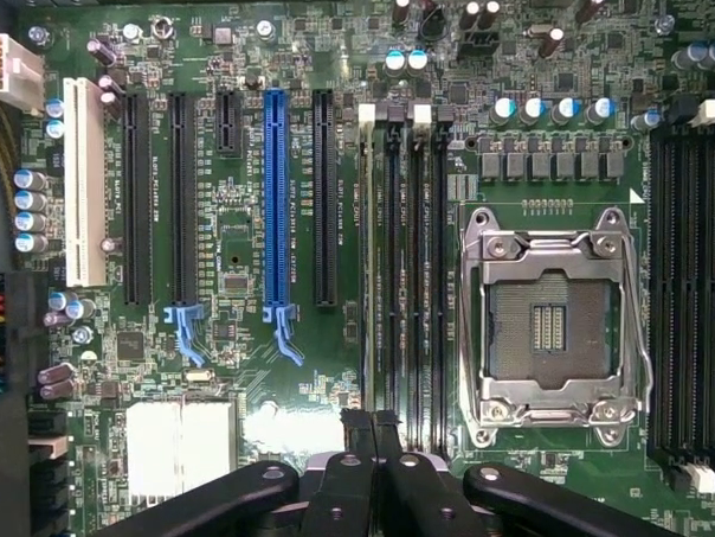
Query: So how much further back is the surface at x=548, y=263 than the surface at x=548, y=520, then? Answer in metres. No need to be exact.
Result: 0.11
Query: From the camera's viewpoint, is the surface at x=175, y=229 closer in than the surface at x=555, y=534? Yes or no?
Result: No
Query: Tell me if the surface at x=187, y=211 is nearer to the camera than 0.4 meters. Yes or no?
Result: Yes
Query: From this vantage point, how far off is the surface at x=107, y=78? Answer in metres. No need to be exact.
Result: 0.19
Query: What's the straight distance from the surface at x=555, y=534 over to the surface at x=433, y=17? Answer in metres. No need to be exact.
Result: 0.18
